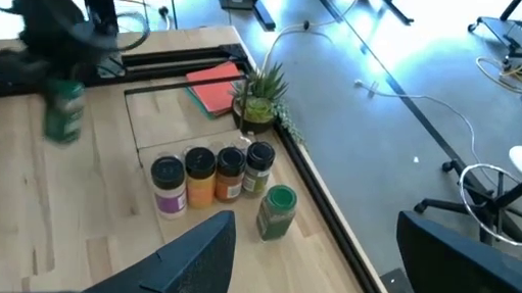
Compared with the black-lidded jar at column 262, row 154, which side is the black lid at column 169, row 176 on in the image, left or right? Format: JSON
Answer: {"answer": "left"}
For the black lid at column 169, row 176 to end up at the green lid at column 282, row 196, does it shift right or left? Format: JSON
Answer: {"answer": "right"}
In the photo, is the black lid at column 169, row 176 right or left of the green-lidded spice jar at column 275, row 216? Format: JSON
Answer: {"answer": "left"}
